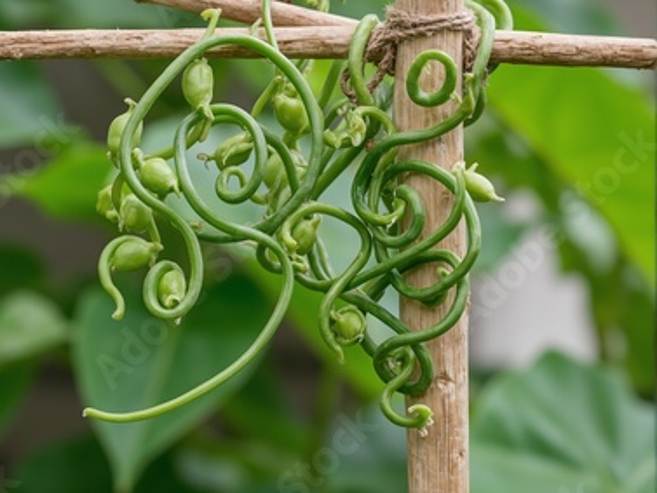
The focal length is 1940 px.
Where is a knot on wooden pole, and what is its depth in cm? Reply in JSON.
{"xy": [413, 30], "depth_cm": 66.0}
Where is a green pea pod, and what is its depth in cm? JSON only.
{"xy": [119, 129], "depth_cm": 64.7}
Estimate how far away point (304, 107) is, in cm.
65.9
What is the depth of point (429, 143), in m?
0.661
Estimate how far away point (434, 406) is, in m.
0.674
